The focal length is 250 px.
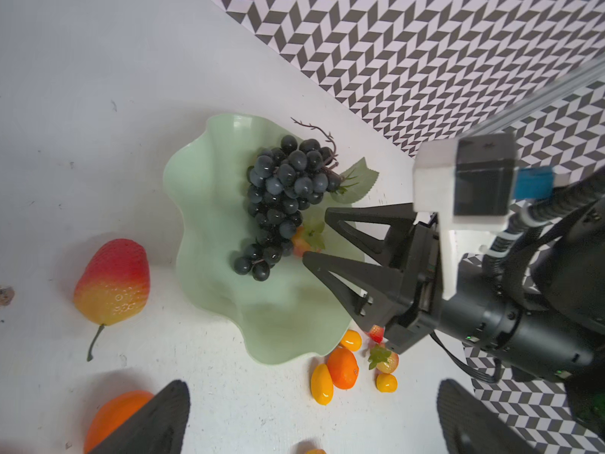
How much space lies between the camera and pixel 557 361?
0.560ft

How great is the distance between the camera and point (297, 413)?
10.10 inches

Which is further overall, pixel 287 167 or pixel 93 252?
pixel 287 167

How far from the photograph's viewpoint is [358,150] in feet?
1.77

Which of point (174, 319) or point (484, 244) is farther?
point (174, 319)

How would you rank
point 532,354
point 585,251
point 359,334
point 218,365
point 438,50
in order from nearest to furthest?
point 585,251 < point 532,354 < point 218,365 < point 359,334 < point 438,50

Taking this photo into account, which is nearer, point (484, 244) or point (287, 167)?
point (484, 244)

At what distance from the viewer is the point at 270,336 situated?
218 mm

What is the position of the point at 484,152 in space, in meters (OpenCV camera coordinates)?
(0.089, -0.034, 0.128)

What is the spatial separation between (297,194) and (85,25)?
231 millimetres

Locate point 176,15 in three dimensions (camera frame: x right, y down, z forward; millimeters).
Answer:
(-147, -230, 304)

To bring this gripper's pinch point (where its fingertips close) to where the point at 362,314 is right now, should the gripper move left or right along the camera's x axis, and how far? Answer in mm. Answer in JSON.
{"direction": "right", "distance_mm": 51}

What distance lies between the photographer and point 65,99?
0.645ft

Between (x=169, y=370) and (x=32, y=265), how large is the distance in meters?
0.11

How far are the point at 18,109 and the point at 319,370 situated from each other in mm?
328

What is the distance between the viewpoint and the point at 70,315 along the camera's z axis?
0.16 m

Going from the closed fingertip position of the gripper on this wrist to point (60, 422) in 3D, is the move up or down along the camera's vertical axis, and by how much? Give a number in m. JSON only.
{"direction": "down", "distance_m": 0.054}

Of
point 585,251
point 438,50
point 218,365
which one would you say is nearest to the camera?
point 585,251

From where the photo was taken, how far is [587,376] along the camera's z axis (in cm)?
16.5

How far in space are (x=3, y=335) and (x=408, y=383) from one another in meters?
0.48

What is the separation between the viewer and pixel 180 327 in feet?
0.67

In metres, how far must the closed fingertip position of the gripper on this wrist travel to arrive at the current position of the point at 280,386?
0.19

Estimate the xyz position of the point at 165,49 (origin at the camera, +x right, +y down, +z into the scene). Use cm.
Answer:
(-14.7, -17.6, 27.6)

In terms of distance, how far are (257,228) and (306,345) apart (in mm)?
123

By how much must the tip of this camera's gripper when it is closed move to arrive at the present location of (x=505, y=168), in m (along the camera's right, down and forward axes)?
(0.095, -0.080, 0.028)

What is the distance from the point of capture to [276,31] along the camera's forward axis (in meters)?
0.42

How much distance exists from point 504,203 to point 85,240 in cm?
26.0
